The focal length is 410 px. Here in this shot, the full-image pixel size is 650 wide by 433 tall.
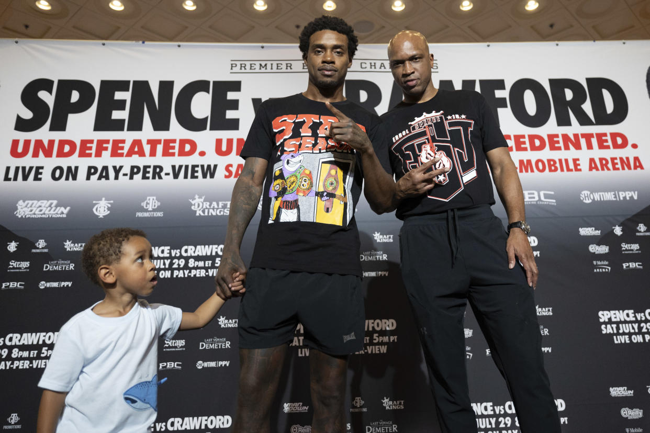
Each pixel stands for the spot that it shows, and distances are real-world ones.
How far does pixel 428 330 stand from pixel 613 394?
5.85 feet

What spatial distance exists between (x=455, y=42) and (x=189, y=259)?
2.91 metres

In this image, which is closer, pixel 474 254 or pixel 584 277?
pixel 474 254

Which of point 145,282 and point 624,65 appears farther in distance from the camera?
point 624,65

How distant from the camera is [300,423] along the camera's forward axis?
2316 mm

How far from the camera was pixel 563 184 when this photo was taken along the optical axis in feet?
9.12

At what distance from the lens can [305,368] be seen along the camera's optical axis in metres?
2.40

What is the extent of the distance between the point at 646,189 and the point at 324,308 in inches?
107

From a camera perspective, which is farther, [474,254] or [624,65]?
[624,65]

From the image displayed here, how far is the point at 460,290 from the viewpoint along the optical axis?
4.74ft

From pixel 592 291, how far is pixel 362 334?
201cm

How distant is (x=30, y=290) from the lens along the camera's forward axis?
2.46 metres

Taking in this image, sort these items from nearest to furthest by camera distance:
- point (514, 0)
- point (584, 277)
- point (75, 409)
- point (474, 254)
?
point (75, 409) → point (474, 254) → point (584, 277) → point (514, 0)

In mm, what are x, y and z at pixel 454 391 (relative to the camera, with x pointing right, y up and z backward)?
(438, -597, -1382)

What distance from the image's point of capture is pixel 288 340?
51.8 inches

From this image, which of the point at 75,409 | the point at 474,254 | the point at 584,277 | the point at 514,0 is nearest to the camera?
the point at 75,409

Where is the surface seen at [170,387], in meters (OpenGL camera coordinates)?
(-0.89, -0.99, -2.35)

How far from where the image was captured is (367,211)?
106 inches

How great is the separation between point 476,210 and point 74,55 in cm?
297

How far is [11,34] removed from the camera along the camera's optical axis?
3357mm

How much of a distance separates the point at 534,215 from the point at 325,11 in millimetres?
2187

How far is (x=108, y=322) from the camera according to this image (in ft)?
4.11

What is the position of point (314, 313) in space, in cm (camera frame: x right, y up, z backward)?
(-3, -30, -127)
